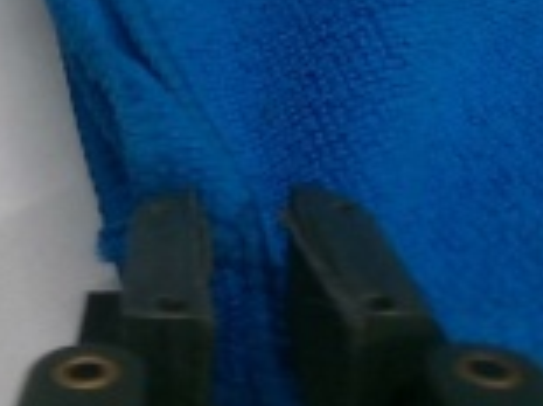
Input: At what distance from the camera does the surface at (390, 190) appear?
A) 253 mm
B) 1137 mm
C) 536 mm
D) 119 mm
Output: D)
Input: From the camera, how far is the surface at (159, 218)?
A) 412 mm
B) 196 mm
C) 93 mm
D) 44 mm
Output: C)
Input: Tell me whether the surface at (232, 47) is closer to the camera than the surface at (134, 92).
A) No
B) Yes
Output: A)
Input: please estimate depth for the surface at (1, 323)
A) 111 mm
B) 55 mm
C) 27 mm
Output: A)
Input: I'd like the distance from the camera to the surface at (327, 43).
A) 60 mm
B) 28 mm
C) 270 mm
D) 127 mm
Output: D)
Input: Estimate how far the surface at (232, 47) lies from the surface at (159, 218) in the physical scene.
A) 109 mm
B) 172 mm
C) 43 mm
D) 68 mm
Output: C)
